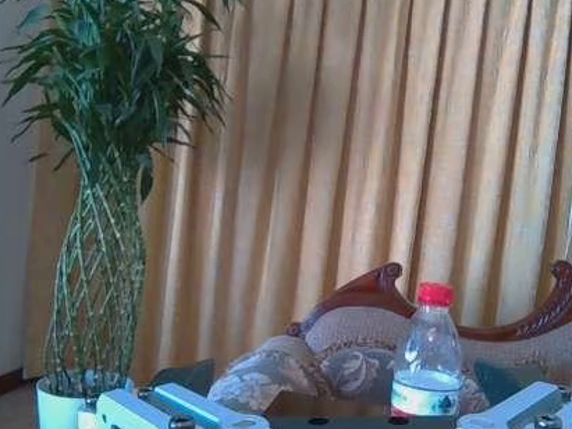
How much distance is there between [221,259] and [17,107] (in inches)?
45.35

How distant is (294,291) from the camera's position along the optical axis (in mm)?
2570

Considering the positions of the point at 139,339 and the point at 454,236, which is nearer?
the point at 454,236

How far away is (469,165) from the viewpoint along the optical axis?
2.360 m

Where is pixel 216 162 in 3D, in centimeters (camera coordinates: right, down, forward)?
(-32.1, -24.1, 260.5)

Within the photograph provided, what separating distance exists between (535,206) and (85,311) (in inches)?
71.96

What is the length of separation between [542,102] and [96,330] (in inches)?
78.43

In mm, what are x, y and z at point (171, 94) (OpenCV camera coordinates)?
(-387, -409, 1921)

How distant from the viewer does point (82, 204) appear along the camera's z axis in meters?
1.937

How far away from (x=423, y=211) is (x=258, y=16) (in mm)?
1167

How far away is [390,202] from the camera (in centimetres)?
245.1

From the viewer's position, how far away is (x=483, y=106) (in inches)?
92.59

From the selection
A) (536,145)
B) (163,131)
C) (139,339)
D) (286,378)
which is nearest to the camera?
(286,378)

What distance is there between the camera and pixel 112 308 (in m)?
2.014

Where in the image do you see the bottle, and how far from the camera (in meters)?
(427,358), 0.484 meters

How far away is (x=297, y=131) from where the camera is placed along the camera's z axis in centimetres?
252.8

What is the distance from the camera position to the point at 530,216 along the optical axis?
2.260 metres

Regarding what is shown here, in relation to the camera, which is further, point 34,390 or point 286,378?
point 34,390
